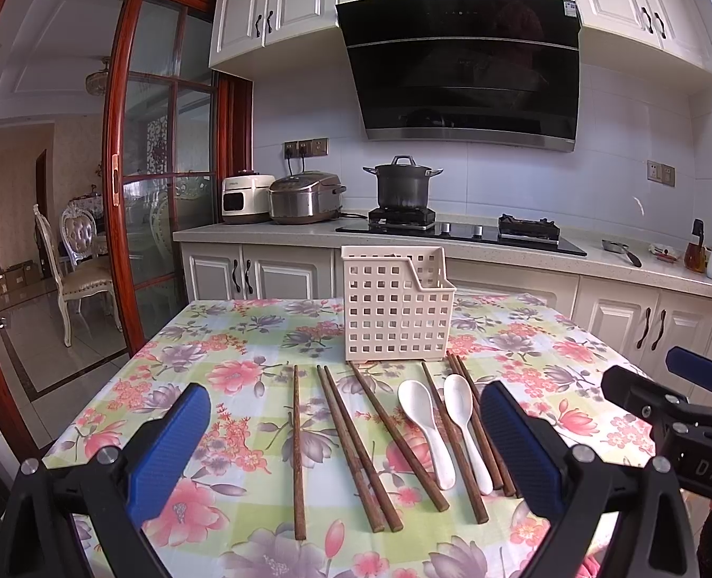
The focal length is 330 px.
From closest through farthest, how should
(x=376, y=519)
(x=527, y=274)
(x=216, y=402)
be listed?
(x=376, y=519)
(x=216, y=402)
(x=527, y=274)

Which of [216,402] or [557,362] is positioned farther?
[557,362]

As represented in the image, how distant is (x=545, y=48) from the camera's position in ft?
2.57

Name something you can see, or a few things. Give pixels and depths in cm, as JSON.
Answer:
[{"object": "floral table", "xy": [219, 364], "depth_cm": 42.9}, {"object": "white basket", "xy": [395, 304], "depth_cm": 41.4}, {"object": "chopsticks", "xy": [350, 449], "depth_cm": 28.1}]

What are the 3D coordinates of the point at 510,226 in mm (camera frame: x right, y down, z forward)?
(516, -209, 995)

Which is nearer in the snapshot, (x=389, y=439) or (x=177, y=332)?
(x=389, y=439)

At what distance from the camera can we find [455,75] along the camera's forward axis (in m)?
1.02

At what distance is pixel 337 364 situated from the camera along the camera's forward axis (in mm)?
440

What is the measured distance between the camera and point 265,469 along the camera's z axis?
254mm

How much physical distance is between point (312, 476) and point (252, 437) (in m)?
0.08

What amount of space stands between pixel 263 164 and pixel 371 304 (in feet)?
5.14

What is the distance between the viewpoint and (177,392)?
35.3 cm

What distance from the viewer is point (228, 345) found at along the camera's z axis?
485mm

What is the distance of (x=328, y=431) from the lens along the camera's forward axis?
311 mm

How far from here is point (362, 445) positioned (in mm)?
287

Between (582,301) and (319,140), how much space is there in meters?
1.37

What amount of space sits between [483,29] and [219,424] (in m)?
1.35

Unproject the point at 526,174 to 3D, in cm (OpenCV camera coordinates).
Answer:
(74.2, -49.5, 121.9)
